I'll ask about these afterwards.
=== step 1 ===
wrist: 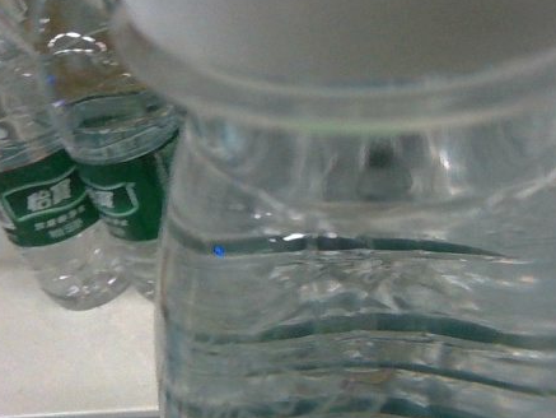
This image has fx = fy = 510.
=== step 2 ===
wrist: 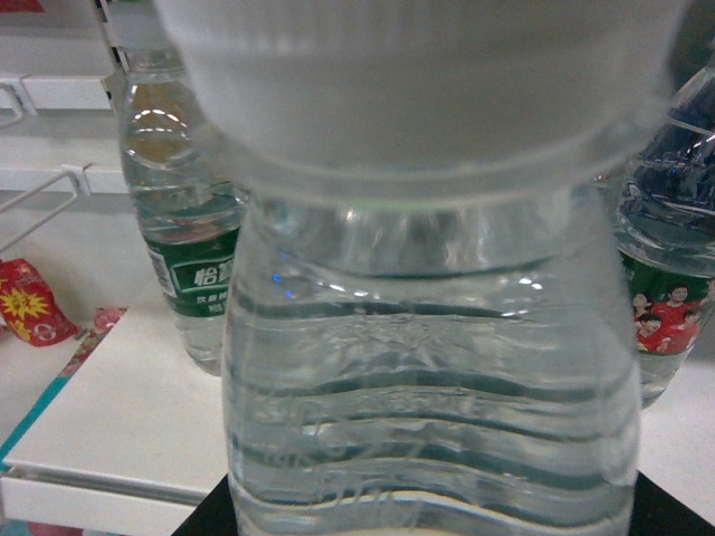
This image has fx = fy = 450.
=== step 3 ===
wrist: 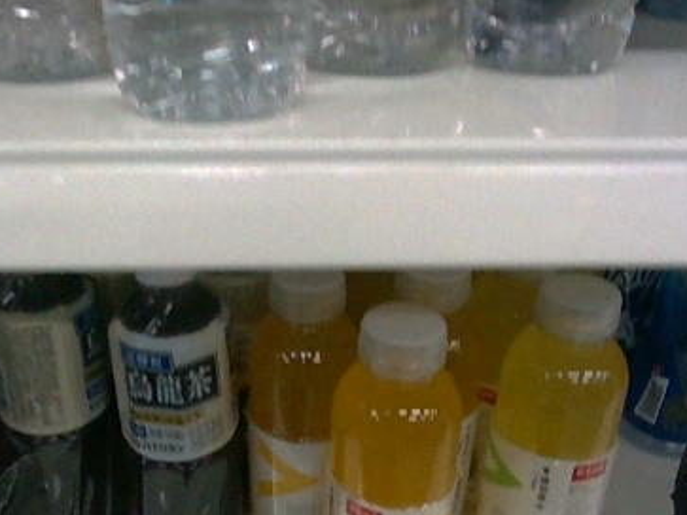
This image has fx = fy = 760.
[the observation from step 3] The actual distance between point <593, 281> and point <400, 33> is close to 16.5 cm.
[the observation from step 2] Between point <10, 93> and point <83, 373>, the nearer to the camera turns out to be point <83, 373>.
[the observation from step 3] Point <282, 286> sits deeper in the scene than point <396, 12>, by 9.9 cm.
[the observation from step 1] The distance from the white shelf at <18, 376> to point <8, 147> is 14.3 cm.
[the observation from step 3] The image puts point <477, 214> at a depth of 21.8 cm.
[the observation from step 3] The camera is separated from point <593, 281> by 37.5 cm.
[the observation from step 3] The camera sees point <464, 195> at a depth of 21.7 cm.
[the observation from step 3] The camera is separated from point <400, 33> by 28.4 cm.
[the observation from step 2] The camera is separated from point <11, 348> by 66.6 cm.
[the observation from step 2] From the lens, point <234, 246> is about 25.2 cm away.
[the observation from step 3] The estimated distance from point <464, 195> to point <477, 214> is 0.7 cm.
